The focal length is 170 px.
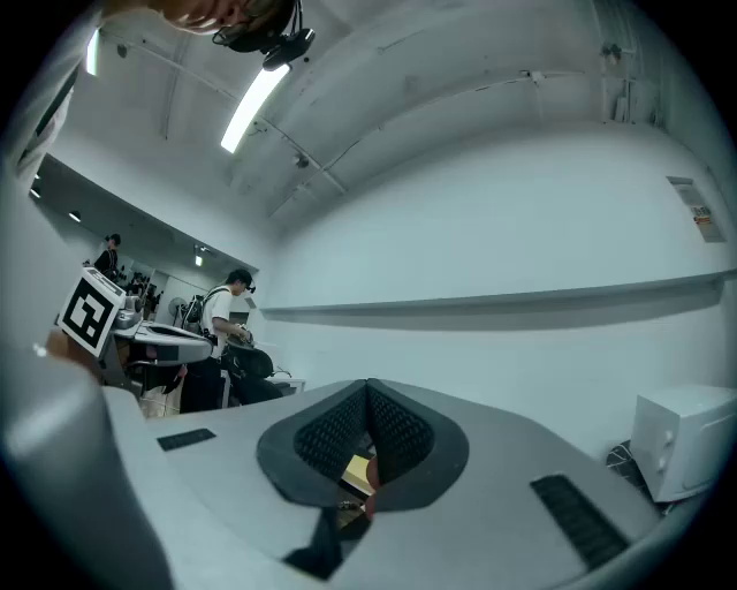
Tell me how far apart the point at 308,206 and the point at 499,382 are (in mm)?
3199

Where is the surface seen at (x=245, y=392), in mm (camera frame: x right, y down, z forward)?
(-639, 518, 723)

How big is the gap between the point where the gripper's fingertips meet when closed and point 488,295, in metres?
0.938

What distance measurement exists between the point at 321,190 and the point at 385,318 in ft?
6.872

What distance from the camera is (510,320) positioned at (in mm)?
806

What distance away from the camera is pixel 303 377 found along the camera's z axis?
5.367 ft

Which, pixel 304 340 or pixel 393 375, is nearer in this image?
pixel 393 375

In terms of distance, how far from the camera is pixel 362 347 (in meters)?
1.351

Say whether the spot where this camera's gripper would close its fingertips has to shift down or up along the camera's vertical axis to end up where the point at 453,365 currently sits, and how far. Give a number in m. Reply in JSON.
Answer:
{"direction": "down", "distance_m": 0.372}

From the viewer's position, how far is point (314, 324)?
1819mm

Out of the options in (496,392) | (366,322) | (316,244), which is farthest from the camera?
(316,244)

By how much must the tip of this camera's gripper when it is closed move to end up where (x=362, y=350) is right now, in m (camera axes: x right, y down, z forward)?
(-0.046, 0.407, 1.232)

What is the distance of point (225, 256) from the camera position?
2447 millimetres

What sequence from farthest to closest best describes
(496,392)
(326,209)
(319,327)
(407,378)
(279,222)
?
1. (279,222)
2. (326,209)
3. (319,327)
4. (407,378)
5. (496,392)

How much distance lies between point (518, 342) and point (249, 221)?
386.7 cm

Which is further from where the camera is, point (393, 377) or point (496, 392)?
point (393, 377)

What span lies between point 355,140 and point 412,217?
118.9 cm

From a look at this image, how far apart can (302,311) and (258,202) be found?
8.143 feet

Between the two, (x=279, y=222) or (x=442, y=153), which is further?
(x=279, y=222)

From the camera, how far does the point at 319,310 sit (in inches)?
72.92

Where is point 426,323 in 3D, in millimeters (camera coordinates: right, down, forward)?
(382, 201, 1112)

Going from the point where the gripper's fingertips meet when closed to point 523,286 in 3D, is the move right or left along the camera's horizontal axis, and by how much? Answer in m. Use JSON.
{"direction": "right", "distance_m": 0.772}

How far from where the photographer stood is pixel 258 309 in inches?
104.91

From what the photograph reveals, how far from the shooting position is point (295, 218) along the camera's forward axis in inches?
116.37

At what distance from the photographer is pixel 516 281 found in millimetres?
725

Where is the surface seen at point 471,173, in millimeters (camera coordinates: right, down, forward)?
(814, -947, 1104)

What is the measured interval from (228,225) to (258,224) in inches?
22.22
